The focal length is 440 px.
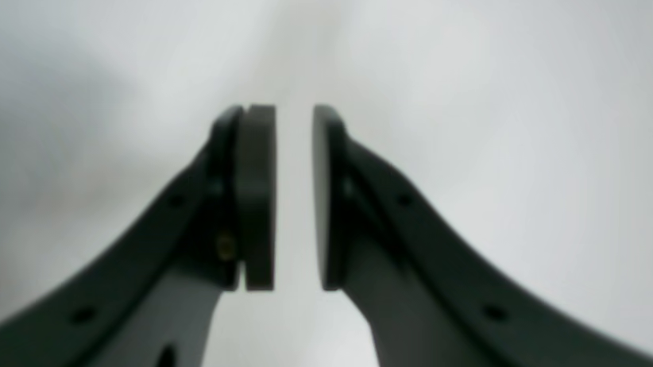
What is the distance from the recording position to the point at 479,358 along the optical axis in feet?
0.18

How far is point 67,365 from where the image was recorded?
1.88 inches

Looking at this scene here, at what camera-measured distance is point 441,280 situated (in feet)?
0.22

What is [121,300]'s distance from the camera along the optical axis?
5.8 cm

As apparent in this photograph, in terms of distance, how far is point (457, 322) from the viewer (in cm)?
5.9

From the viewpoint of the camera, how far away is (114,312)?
57 mm

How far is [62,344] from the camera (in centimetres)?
5.0
